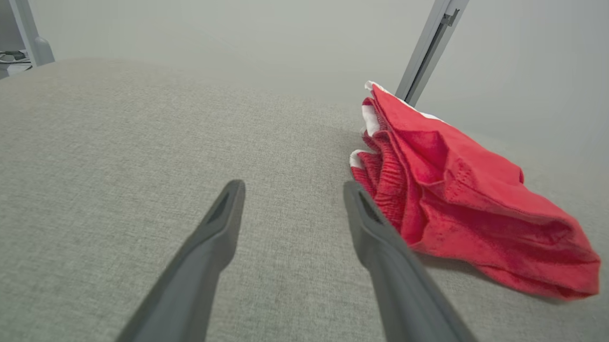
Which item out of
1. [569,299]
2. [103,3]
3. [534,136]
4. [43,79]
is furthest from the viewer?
[534,136]

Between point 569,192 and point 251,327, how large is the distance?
1.281 ft

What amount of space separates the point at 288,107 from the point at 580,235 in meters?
0.30

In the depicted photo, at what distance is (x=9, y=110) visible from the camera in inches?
9.74

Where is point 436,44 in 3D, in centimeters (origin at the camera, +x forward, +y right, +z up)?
(61.6, 31.2, 30.0)

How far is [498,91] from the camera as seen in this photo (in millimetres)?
657

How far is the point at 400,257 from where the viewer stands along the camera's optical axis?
7.0 centimetres

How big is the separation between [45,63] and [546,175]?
1.23 m

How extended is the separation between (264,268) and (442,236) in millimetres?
116

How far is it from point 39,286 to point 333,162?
225 mm

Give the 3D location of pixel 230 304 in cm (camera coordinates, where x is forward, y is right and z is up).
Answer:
(14.7, -4.2, -7.5)

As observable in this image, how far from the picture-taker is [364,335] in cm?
14.9

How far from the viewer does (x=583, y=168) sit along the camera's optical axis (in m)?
0.38

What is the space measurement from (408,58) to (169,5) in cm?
58.4

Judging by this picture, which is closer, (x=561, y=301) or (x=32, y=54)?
(x=561, y=301)

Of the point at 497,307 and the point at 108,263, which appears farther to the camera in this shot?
the point at 497,307

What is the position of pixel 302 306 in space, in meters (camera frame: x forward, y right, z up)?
(0.153, -0.001, -0.079)

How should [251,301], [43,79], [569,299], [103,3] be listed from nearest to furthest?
1. [251,301]
2. [569,299]
3. [43,79]
4. [103,3]

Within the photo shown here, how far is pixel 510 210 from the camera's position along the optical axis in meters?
0.15

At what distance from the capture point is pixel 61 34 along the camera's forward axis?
0.68 metres

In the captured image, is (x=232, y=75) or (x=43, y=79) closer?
(x=43, y=79)

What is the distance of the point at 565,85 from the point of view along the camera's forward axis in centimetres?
62.5

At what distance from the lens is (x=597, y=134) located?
685 millimetres
